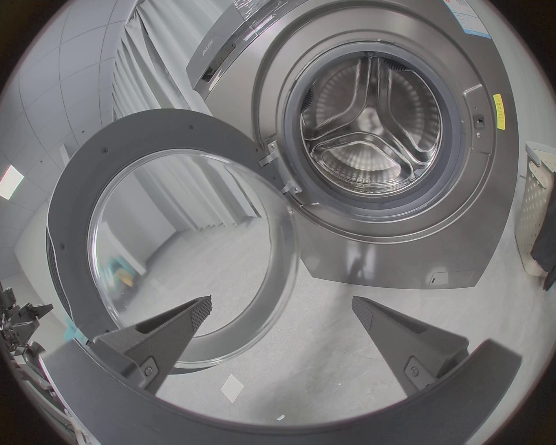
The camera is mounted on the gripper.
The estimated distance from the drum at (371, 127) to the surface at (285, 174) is 34 centimeters.
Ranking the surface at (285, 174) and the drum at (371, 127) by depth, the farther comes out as the drum at (371, 127).
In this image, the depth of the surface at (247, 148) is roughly 27 centimeters.
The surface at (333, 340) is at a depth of 38 centimeters.
